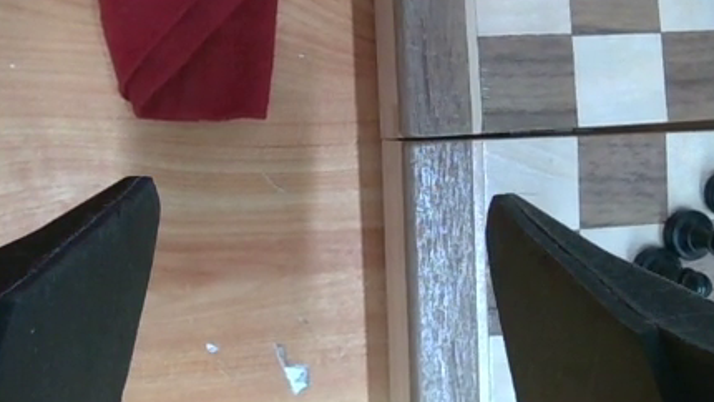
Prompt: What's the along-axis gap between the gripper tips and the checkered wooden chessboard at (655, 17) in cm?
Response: About 8.8 cm

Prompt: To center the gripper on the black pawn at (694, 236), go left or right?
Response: Right

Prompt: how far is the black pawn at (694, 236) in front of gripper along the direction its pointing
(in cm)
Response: About 3.1 cm

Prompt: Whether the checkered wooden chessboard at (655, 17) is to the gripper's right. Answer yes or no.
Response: Yes

